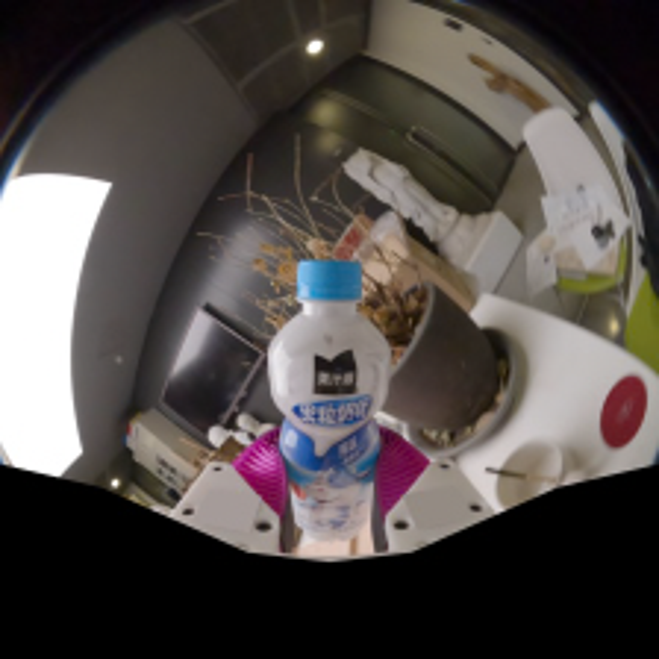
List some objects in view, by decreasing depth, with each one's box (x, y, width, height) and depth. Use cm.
- cardboard box: [127, 409, 79, 85], 277.2 cm
- black monitor: [162, 309, 103, 129], 267.5 cm
- dark plant pot: [403, 327, 118, 132], 37.4 cm
- dark plant pot: [382, 282, 118, 150], 32.0 cm

